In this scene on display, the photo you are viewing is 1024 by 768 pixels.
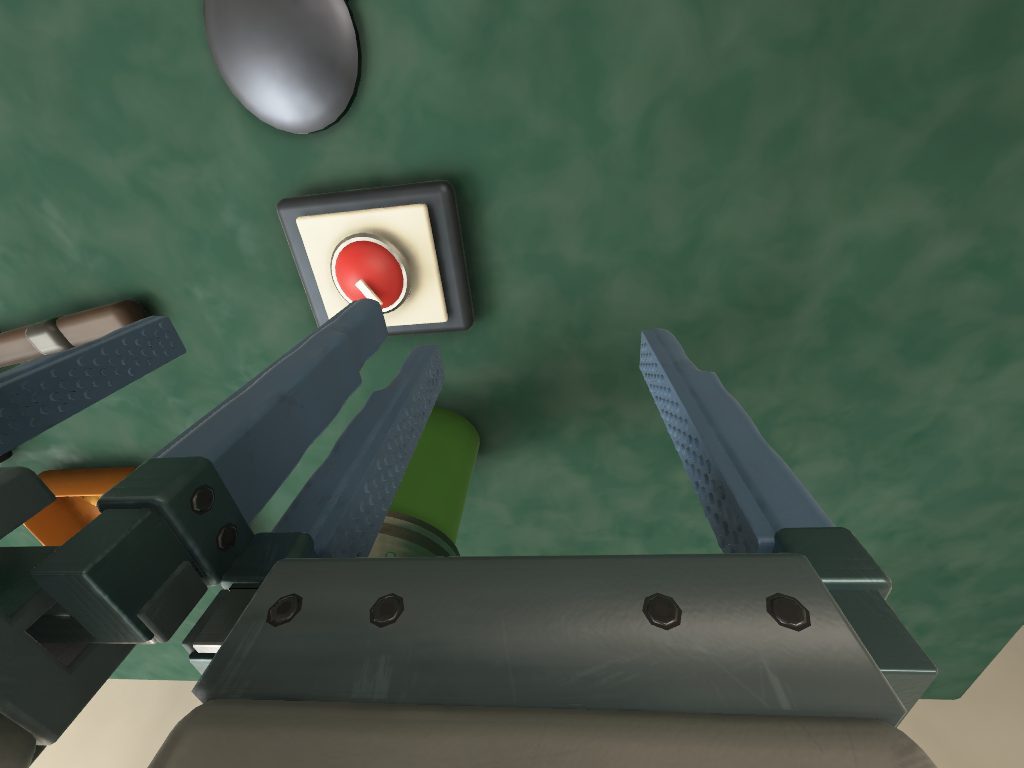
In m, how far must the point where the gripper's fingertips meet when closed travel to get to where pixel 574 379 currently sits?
0.20

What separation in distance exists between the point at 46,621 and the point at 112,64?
0.38m

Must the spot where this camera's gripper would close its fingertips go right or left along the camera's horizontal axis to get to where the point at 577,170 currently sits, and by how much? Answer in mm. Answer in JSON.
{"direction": "right", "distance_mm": 34}

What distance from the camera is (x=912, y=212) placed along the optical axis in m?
0.28

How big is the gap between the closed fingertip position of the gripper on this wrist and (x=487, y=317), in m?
0.18

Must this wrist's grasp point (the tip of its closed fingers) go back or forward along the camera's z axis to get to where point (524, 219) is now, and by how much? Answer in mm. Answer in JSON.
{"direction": "forward", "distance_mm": 133}

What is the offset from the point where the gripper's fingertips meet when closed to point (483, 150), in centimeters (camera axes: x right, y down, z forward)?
(-3.1, -14.9, 11.3)

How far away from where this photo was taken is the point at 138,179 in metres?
0.30

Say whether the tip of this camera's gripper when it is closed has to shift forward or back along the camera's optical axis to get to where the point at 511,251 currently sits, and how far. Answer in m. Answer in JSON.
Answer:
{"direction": "forward", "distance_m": 0.144}

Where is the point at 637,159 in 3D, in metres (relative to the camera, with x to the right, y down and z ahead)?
(0.085, -0.153, 0.277)

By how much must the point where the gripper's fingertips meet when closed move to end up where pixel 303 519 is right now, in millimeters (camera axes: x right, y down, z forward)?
(-55, 41, -81)

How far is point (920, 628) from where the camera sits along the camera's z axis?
49.9 cm

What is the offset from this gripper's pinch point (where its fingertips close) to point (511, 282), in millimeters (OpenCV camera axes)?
(-11, -69, 156)

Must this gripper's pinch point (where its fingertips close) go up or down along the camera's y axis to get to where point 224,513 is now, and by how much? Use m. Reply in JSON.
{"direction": "down", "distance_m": 0.036}

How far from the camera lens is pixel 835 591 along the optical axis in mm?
63

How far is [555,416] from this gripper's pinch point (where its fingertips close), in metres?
0.22

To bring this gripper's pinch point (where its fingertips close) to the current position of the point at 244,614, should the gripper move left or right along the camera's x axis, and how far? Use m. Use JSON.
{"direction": "left", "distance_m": 0.049}

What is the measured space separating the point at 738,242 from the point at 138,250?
1.545 feet

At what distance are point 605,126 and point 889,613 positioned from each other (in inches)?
11.49

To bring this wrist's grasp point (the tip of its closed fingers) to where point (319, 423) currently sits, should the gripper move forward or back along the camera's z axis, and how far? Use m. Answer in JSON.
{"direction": "back", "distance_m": 0.059}
